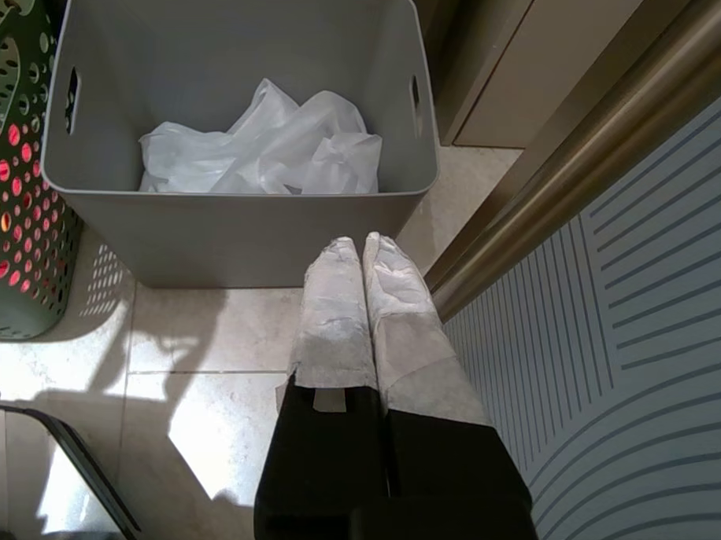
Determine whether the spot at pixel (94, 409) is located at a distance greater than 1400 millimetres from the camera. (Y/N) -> N
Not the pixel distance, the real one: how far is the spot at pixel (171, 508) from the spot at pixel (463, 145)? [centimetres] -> 68.8 centimetres
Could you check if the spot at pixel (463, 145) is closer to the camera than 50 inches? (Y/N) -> Y
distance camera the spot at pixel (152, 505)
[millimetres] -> 584 millimetres
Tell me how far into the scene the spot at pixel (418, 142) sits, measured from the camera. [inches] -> 21.4 inches
